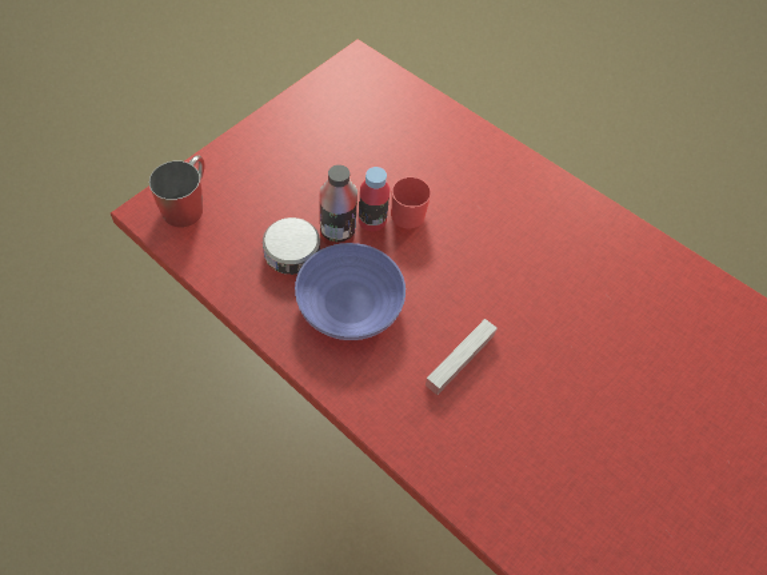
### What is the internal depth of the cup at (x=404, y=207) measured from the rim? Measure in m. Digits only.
0.052

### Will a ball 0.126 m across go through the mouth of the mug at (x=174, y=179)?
nope

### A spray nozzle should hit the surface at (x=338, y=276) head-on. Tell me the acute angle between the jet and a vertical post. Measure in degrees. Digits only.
21

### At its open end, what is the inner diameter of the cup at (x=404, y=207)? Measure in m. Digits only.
0.056

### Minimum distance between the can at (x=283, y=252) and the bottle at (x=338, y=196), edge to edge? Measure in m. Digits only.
0.008

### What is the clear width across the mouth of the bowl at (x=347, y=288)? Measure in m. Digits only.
0.149

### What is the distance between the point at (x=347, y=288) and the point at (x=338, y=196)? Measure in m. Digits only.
0.138

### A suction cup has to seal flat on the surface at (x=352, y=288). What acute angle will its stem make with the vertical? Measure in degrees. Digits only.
1

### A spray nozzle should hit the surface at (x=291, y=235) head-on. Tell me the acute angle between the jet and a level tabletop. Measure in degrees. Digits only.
90

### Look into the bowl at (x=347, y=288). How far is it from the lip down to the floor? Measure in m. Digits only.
0.038

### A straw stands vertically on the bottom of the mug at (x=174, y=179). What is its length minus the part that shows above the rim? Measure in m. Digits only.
0.071

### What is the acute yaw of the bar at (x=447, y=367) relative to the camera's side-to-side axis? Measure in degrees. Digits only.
48

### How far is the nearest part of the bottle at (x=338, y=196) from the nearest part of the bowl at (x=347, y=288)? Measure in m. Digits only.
0.021

